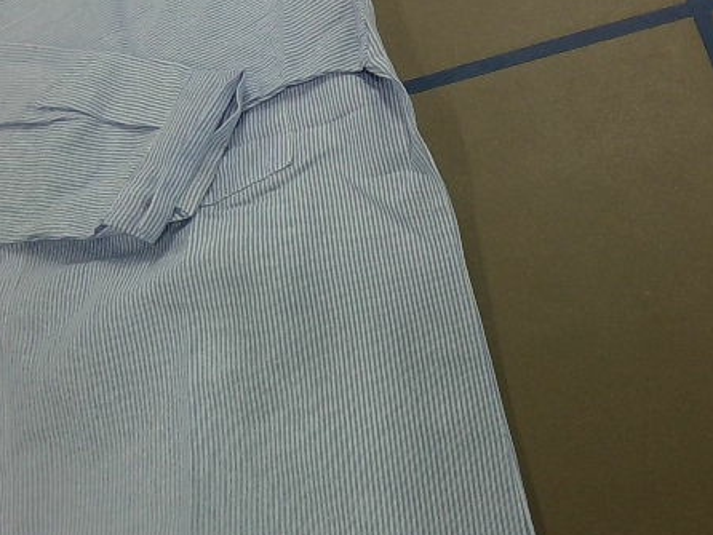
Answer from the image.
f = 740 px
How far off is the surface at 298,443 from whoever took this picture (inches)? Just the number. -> 14.2
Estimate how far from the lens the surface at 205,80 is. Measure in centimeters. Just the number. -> 45.6
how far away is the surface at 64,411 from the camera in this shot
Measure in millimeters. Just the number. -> 400
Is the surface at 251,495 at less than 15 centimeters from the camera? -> No
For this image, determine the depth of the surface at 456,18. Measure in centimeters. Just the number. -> 43.0
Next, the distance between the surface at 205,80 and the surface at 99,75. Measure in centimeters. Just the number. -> 7.9
